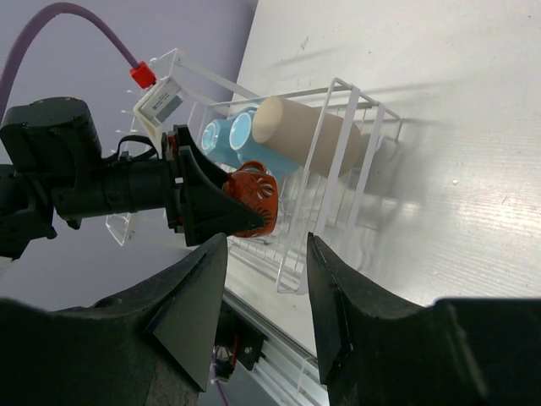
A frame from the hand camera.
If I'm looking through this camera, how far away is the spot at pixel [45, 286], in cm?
The camera is 71.8 cm from the spot at pixel [45, 286].
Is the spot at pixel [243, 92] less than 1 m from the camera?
yes
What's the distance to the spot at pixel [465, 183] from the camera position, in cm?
The camera is 37.3 cm from the spot at pixel [465, 183].
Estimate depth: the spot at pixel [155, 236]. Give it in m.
The depth is 0.524 m.
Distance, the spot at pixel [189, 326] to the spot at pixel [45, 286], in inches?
I'd say 31.7 in.
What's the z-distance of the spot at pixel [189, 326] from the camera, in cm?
9.0 cm from the camera.
